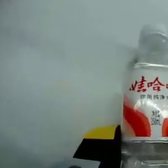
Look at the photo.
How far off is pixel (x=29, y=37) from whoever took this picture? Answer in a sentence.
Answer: In this image, the depth of pixel (x=29, y=37) is roughly 18.8cm.
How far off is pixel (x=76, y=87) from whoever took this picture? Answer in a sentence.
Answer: In this image, the depth of pixel (x=76, y=87) is roughly 15.3cm.
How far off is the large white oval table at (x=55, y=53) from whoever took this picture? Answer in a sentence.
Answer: In this image, the depth of the large white oval table at (x=55, y=53) is roughly 17.3cm.
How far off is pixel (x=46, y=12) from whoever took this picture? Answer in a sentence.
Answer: In this image, the depth of pixel (x=46, y=12) is roughly 20.5cm.
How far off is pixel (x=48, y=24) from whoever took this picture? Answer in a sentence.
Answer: In this image, the depth of pixel (x=48, y=24) is roughly 19.4cm.
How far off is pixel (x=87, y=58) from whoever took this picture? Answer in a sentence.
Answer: In this image, the depth of pixel (x=87, y=58) is roughly 16.5cm.
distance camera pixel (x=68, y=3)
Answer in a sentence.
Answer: The depth of pixel (x=68, y=3) is 21.0cm.
